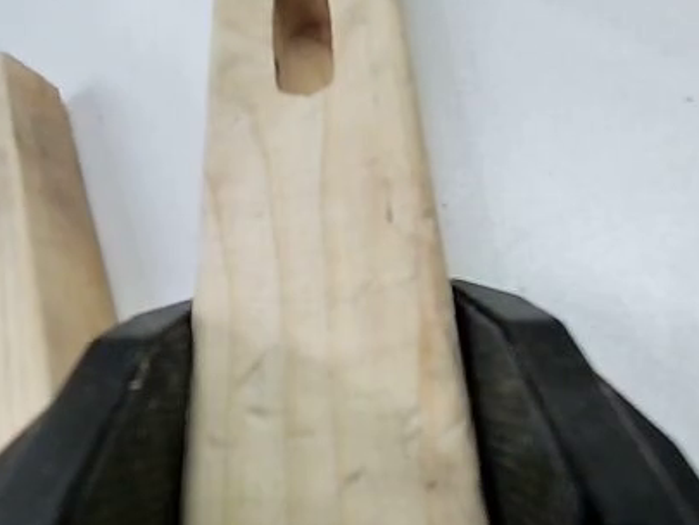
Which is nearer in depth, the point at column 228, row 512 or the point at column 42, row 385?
the point at column 228, row 512

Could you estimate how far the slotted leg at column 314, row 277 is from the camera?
8.2cm

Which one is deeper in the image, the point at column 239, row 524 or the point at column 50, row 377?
the point at column 50, row 377

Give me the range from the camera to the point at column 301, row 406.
7.4cm

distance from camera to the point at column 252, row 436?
7.3cm

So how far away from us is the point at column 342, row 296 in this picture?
8.0cm

